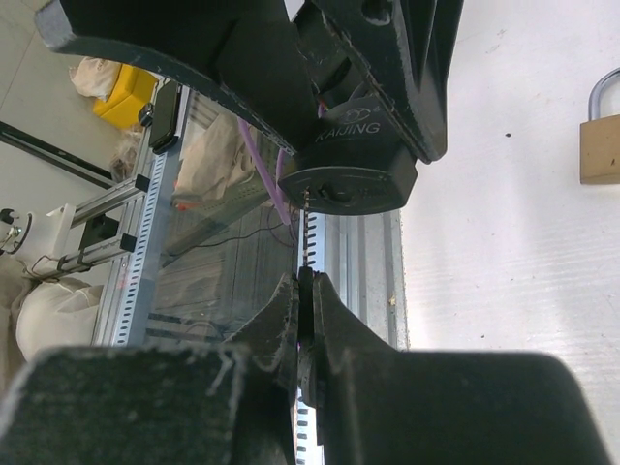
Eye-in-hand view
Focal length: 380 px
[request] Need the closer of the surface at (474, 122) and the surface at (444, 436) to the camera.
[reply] The surface at (444, 436).
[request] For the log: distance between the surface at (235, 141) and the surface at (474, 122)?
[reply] Around 61.9 cm, point to point.
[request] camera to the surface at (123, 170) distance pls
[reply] Looks like 238.3 cm.
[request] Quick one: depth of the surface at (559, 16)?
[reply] It's roughly 35.2 cm from the lens.
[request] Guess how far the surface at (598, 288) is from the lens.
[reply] Depth: 26.6 cm.
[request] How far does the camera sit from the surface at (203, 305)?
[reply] 62.2 cm, roughly.
